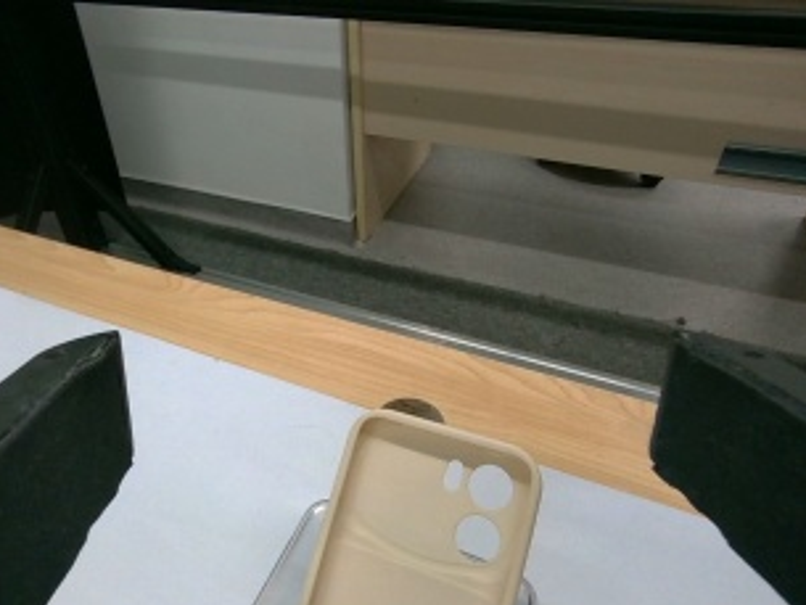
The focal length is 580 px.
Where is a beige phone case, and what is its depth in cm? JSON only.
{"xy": [424, 495], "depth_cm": 24.2}
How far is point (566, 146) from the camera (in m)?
1.253
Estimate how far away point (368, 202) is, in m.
1.620
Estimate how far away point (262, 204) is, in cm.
171.8
